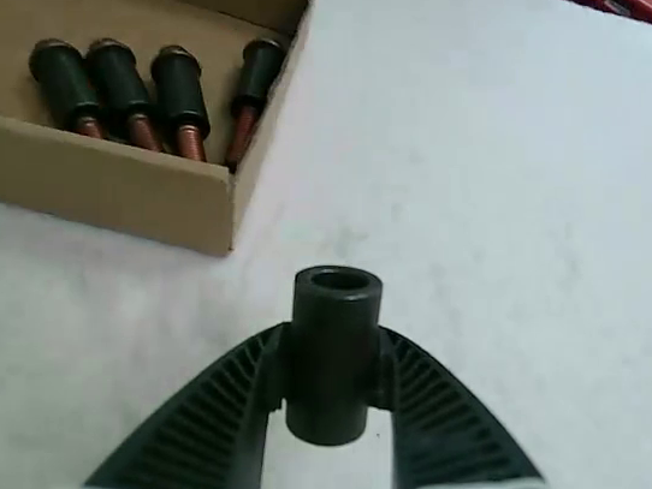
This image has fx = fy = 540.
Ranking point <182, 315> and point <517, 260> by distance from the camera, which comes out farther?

point <517, 260>

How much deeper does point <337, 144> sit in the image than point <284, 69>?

0.032 m

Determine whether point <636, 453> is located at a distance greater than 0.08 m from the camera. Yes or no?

yes

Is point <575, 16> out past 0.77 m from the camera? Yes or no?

no

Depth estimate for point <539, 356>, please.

0.189 m

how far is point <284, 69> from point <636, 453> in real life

0.181 m

